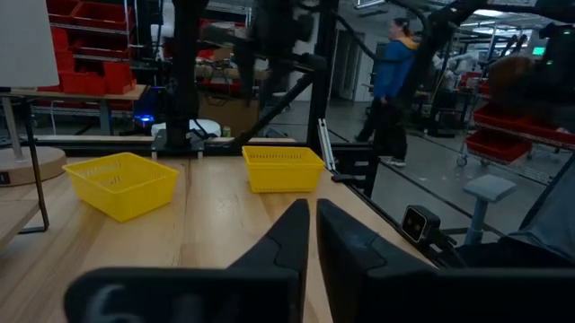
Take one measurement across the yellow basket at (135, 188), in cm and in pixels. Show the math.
Physical size ≈ 16.9 cm
Edge pixels: (78, 196), (177, 175)
Apparent size = √((177 − 78)² + (196 − 175)²) = 101 px
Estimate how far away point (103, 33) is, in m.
3.245
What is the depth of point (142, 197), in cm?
44.2
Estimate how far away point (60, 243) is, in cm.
37.6
